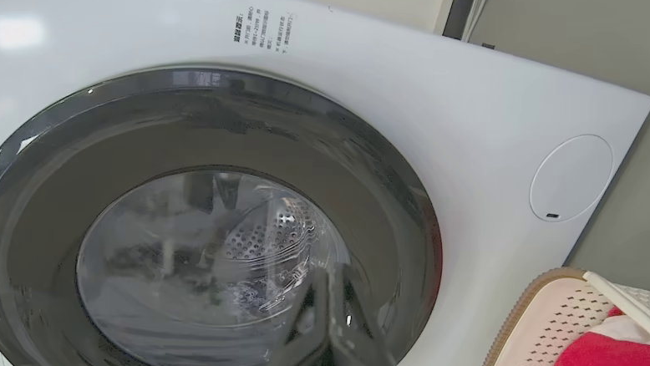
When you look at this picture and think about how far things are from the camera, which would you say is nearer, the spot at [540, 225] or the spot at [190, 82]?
the spot at [190, 82]
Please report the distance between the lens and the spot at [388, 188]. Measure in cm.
37.4 cm
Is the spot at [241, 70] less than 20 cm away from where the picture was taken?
no
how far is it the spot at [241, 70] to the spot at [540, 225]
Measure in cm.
36.8 cm
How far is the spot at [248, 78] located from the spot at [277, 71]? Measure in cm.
3.6 cm
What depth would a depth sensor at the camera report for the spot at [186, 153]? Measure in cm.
34.8 cm
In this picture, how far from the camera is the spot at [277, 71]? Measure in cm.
35.9 cm
